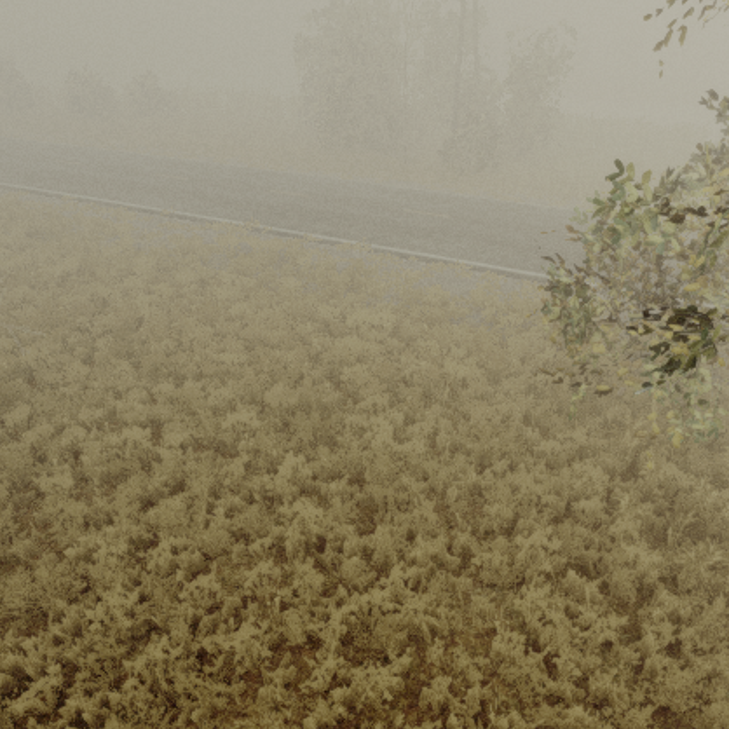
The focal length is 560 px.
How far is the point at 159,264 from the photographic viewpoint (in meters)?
16.5

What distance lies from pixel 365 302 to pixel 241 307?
10.1 ft

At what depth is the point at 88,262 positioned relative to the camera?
16.4 m

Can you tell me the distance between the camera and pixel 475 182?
83.7ft

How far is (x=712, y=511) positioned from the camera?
7103mm

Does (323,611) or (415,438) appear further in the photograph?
(415,438)

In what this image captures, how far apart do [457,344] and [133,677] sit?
910 centimetres

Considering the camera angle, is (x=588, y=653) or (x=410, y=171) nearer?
(x=588, y=653)

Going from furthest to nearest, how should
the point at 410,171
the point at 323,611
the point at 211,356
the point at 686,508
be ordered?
the point at 410,171 > the point at 211,356 > the point at 686,508 > the point at 323,611

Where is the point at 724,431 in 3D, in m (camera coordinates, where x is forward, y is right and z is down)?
(9.05, 6.26, 1.16)

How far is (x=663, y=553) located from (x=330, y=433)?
18.1 feet

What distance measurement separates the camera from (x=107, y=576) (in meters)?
6.95

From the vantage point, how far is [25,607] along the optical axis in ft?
22.9

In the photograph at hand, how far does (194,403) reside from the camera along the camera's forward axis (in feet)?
33.6

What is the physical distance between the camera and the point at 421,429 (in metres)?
9.85

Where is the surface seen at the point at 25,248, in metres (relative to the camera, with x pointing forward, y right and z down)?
(18.37, -10.03, -3.32)

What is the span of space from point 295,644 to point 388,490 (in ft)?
7.68

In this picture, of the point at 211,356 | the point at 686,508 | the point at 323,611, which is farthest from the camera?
the point at 211,356

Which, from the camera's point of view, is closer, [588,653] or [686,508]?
[588,653]

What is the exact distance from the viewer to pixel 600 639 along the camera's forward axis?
19.0 feet

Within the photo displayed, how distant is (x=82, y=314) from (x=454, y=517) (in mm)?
10341

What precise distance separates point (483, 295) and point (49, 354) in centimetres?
979

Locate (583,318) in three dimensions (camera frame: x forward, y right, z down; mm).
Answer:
(7857, 3156, -645)
